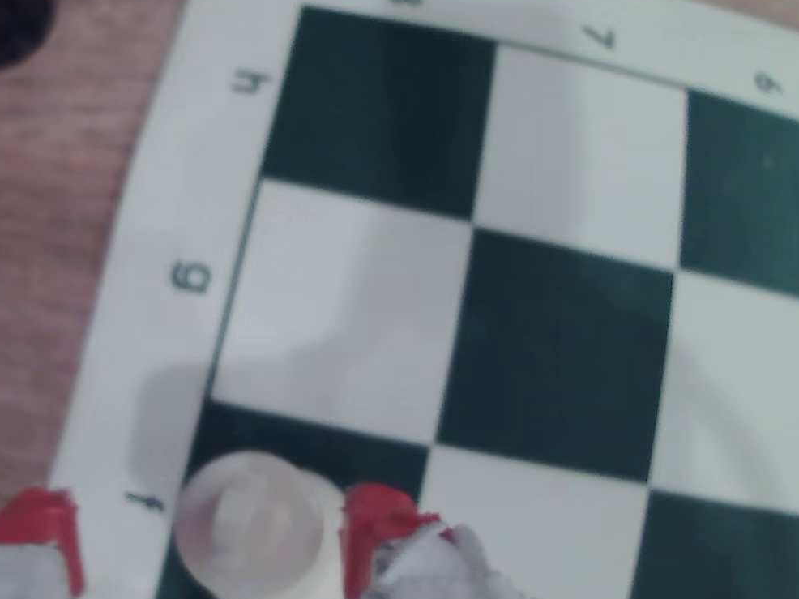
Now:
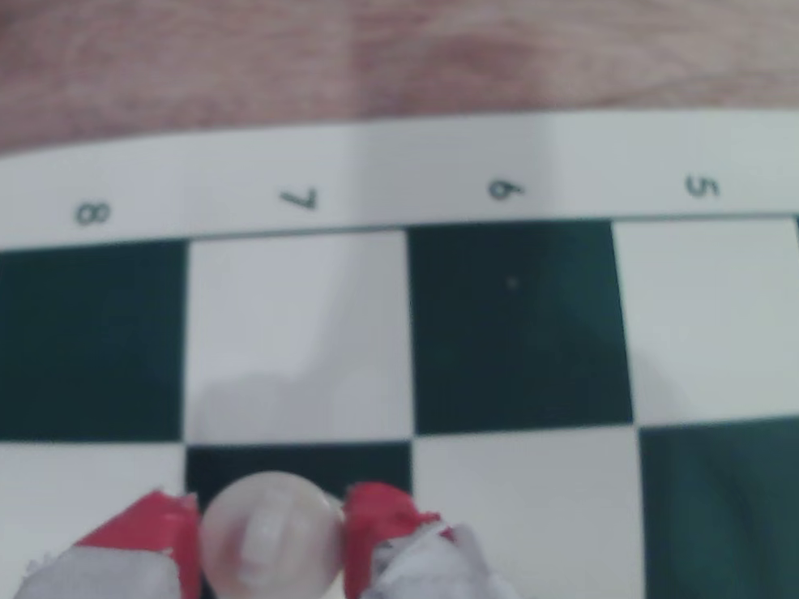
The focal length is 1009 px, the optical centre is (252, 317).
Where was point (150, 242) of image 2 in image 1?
[460, 35]
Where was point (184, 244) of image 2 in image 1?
[492, 45]
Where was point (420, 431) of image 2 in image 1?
[682, 266]
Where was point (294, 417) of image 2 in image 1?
[577, 225]
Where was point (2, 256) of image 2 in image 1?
[306, 10]
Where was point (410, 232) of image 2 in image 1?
[690, 95]
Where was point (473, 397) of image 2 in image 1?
[728, 249]
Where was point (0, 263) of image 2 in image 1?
[303, 17]
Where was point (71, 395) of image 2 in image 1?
[365, 155]
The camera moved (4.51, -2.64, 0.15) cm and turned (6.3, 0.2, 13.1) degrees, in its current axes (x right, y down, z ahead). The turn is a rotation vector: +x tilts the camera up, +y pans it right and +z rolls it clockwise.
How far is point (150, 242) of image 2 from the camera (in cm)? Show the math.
In image 1: (460, 35)
Lens distortion: too large to triangulate
Estimated depth ~ 17.9 cm
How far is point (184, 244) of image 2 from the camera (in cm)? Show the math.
In image 1: (492, 45)
Lens distortion: too large to triangulate
Estimated depth ~ 17.8 cm
